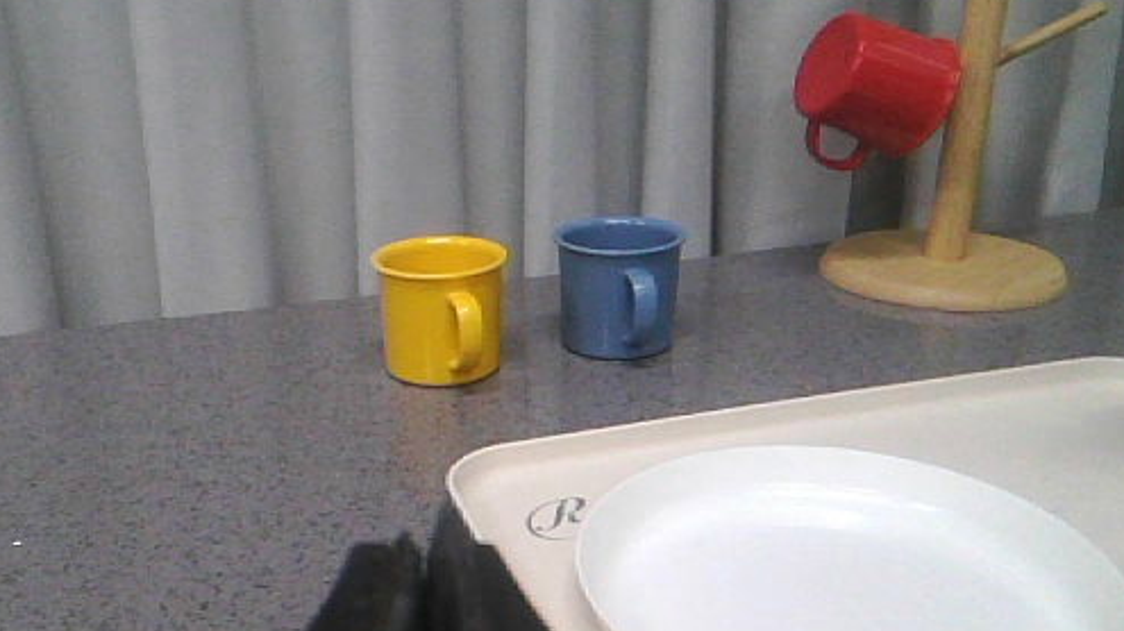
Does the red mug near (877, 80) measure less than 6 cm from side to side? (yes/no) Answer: No.
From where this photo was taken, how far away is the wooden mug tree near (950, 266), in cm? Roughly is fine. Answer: About 76 cm.
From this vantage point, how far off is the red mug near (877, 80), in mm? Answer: The camera is 681 mm from the red mug near (877, 80).
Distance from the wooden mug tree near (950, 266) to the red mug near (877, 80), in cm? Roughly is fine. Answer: Around 15 cm, point to point.
